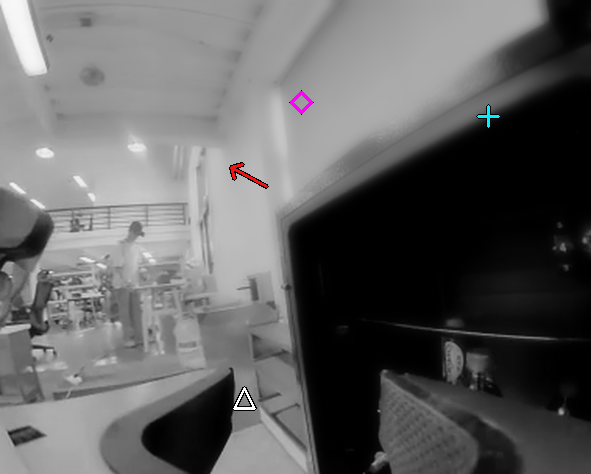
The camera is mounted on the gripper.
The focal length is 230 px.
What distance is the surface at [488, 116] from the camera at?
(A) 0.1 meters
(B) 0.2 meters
(A) 0.1 meters
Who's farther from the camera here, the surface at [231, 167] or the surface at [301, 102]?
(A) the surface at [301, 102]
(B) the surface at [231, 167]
(B) the surface at [231, 167]
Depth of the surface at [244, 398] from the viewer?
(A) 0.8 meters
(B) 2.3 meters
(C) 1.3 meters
(C) 1.3 meters
